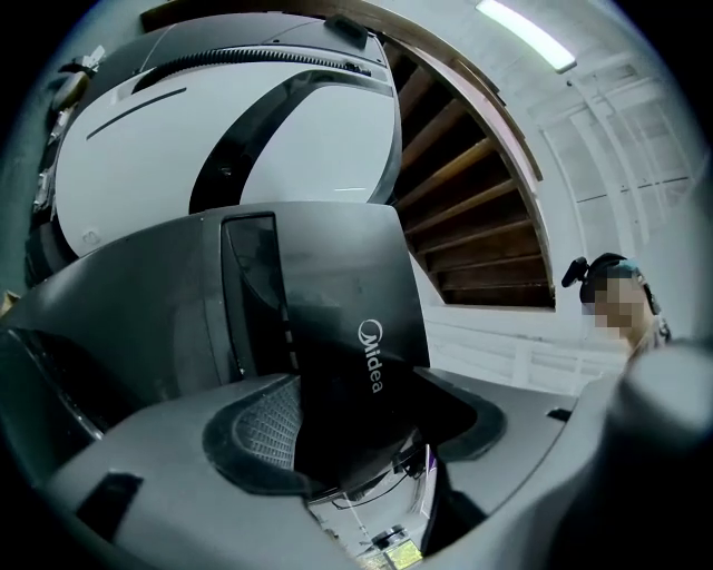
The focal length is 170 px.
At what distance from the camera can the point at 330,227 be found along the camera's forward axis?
0.10 metres

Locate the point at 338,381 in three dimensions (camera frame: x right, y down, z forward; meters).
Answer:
(-0.009, 0.052, 0.085)

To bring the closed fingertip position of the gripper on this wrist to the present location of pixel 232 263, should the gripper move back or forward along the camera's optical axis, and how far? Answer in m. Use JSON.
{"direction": "back", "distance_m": 0.027}

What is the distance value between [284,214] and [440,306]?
2.14 metres

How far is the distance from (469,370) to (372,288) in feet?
8.13

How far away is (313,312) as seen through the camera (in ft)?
0.30

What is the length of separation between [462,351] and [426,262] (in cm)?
126.1

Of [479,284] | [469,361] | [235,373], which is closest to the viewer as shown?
[235,373]

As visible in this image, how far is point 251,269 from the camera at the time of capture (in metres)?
0.09

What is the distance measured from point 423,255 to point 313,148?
1767mm

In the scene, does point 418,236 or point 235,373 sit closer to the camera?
point 235,373

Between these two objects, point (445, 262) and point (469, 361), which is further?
point (469, 361)

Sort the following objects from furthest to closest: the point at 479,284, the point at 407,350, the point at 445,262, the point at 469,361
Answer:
the point at 469,361
the point at 445,262
the point at 479,284
the point at 407,350

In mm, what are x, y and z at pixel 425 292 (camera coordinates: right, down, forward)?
(833, 57, 1896)

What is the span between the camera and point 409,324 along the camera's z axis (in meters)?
0.10

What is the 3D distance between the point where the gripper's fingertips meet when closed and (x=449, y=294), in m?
2.19

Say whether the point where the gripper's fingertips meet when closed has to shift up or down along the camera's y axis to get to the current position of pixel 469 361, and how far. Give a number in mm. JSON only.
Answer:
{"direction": "down", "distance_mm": 884}

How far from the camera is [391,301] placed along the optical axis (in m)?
0.10

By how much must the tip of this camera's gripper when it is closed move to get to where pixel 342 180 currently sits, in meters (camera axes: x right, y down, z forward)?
(-0.032, -0.273, 0.202)

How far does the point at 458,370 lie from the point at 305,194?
2.61 m

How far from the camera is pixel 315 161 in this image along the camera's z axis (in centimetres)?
26.4

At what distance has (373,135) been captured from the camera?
0.28m

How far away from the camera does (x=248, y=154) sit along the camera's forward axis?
20.4cm

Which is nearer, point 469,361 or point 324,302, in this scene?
point 324,302

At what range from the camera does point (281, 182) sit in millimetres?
260

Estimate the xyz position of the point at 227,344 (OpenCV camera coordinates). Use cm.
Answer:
(-6.9, 3.1, 7.7)

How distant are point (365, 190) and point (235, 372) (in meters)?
0.39
